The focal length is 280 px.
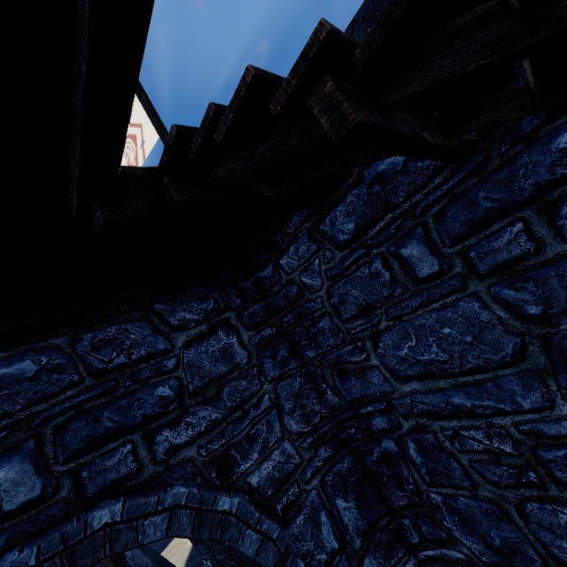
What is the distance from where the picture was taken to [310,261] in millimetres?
3320

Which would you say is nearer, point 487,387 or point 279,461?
point 487,387

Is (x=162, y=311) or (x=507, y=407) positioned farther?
(x=162, y=311)

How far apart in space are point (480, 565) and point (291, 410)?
239cm

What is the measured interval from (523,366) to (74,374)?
11.9 ft

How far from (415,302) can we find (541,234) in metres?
1.01

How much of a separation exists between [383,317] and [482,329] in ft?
2.74

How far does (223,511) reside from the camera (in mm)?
2457

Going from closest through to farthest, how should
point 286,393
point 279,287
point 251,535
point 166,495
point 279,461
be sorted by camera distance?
1. point 166,495
2. point 251,535
3. point 279,461
4. point 286,393
5. point 279,287

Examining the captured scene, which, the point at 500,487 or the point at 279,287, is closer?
the point at 500,487

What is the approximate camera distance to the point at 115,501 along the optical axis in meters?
2.14

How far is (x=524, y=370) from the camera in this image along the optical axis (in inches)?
86.7

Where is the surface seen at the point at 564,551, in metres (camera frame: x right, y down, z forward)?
(2.32, 2.21, 2.34)

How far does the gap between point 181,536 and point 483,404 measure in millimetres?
2721

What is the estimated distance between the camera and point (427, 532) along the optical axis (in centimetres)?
320

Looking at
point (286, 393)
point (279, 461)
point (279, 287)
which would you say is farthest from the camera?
point (279, 287)

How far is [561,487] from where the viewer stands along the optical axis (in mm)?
2238

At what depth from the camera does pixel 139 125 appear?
6.95 metres

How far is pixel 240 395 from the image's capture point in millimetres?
3133

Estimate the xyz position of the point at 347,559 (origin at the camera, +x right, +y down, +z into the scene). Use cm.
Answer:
(67, 287, 295)

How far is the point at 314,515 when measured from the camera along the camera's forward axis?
2.97 m

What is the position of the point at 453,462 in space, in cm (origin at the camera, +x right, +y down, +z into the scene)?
(167, 176, 279)

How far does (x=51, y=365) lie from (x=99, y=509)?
1167 mm
